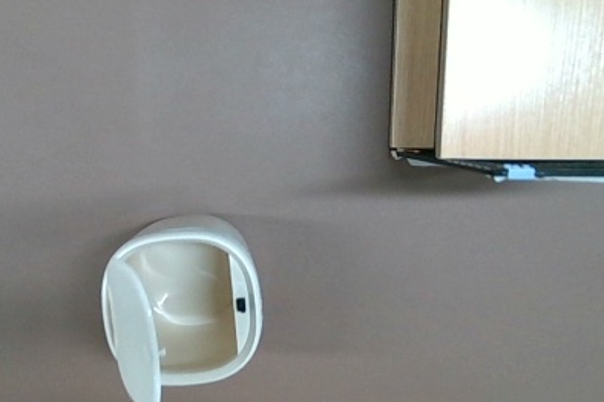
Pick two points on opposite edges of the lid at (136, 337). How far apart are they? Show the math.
True size ≈ 3.8 cm
Edge pixels: (113, 341), (157, 334)
Apparent size = √((157 − 113)² + (341 − 334)²) = 45 px
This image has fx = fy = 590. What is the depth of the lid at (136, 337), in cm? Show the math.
Distance from the camera = focal length × true size / apparent size = 590 × 3.8 / 45 = 49.8 cm
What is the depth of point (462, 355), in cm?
63.2
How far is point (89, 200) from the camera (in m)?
0.621
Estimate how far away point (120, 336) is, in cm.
49.6
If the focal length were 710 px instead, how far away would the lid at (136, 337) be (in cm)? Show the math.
Distance from the camera = focal length × true size / apparent size = 710 × 3.8 / 45 = 60.0 cm
